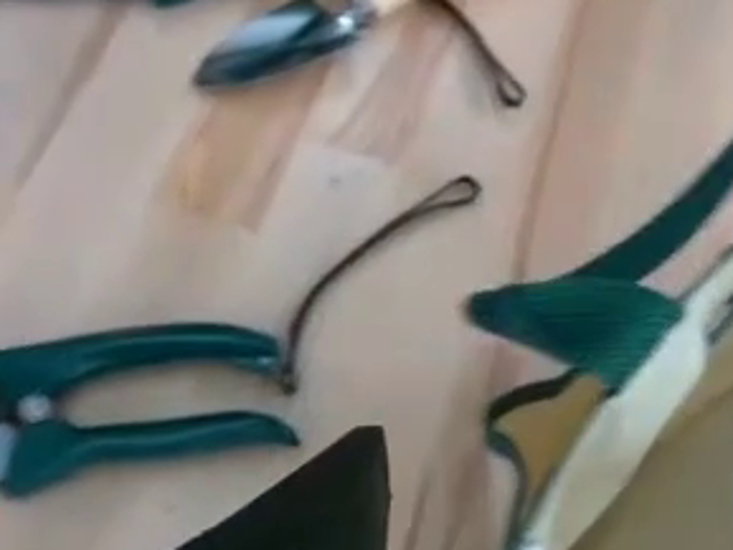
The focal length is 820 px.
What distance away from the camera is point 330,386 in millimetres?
300

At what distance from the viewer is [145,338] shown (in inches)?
11.59

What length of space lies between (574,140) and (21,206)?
21.8 centimetres

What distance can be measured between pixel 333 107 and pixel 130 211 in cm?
9.0

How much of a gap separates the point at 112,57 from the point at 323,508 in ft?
1.036

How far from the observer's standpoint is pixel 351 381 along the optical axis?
30.1cm

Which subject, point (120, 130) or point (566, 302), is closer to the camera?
point (566, 302)

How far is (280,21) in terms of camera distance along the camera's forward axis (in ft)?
1.212

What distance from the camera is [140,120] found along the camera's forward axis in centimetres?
34.8

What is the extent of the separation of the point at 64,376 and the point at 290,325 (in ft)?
0.247

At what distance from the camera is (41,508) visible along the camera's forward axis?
0.279 m

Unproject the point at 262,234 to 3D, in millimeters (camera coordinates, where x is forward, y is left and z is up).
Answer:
(327, 38, 15)

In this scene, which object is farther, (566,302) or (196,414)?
(196,414)

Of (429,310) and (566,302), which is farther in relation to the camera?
(429,310)

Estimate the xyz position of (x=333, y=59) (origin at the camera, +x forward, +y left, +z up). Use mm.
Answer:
(366, 12, 91)

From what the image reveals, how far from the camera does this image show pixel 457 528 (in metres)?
0.278

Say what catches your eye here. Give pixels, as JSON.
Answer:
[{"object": "thin dark cord", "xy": [363, 249]}]

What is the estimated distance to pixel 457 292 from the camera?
1.045ft
